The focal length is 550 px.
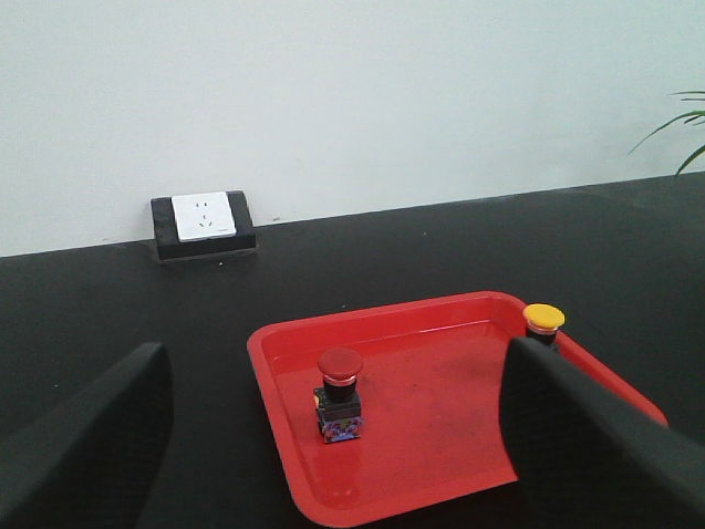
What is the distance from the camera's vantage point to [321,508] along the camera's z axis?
0.393 metres

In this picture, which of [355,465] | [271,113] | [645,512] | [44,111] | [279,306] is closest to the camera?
[645,512]

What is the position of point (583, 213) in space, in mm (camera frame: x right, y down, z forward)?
(437, -98, 1046)

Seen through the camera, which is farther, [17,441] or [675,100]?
[675,100]

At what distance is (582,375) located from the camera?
98 millimetres

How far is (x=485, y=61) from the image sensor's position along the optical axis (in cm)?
98.1

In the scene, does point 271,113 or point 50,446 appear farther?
point 271,113

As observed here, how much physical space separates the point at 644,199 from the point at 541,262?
1.420 ft

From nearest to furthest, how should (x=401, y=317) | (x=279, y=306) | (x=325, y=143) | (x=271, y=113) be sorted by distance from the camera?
1. (x=401, y=317)
2. (x=279, y=306)
3. (x=271, y=113)
4. (x=325, y=143)

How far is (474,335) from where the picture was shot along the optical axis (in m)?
0.651

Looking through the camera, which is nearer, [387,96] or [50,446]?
[50,446]

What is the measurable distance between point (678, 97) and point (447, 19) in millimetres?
625

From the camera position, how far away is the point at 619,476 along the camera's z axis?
0.072 m

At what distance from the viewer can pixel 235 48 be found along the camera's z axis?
0.811 metres

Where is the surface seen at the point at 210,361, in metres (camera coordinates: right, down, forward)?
(-0.153, 0.104, 0.592)

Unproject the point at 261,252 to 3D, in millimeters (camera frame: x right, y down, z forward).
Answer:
(-142, -18, 853)

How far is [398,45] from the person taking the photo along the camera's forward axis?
0.906m

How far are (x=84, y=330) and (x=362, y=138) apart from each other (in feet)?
1.788

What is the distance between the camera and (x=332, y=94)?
2.953ft

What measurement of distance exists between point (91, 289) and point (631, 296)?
731 millimetres

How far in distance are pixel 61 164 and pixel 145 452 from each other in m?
0.833

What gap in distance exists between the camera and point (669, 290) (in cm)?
77.7
